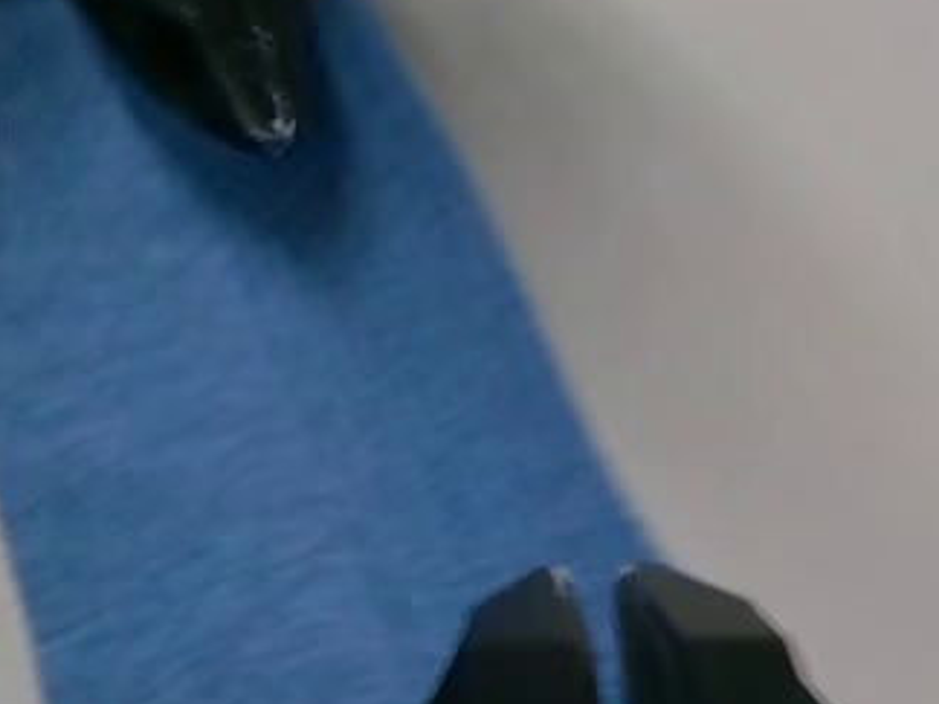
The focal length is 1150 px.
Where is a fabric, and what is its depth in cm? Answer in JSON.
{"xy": [276, 424], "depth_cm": 14.9}
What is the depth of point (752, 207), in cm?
19.1
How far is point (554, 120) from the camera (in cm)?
20.0
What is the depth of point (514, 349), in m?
0.158
